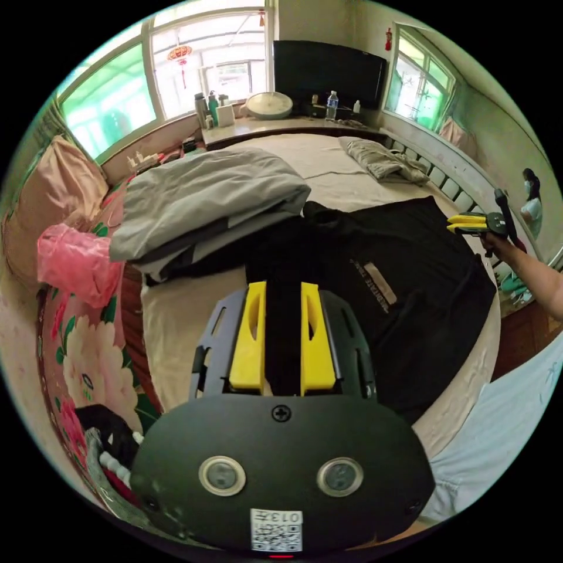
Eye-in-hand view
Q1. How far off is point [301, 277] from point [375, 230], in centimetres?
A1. 19.8 cm

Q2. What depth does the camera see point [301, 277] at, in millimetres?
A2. 246 mm

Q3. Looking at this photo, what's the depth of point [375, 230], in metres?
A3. 0.298 m

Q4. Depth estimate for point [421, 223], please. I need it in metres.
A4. 0.326 m

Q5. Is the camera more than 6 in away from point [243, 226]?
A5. yes

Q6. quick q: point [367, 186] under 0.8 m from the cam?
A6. yes

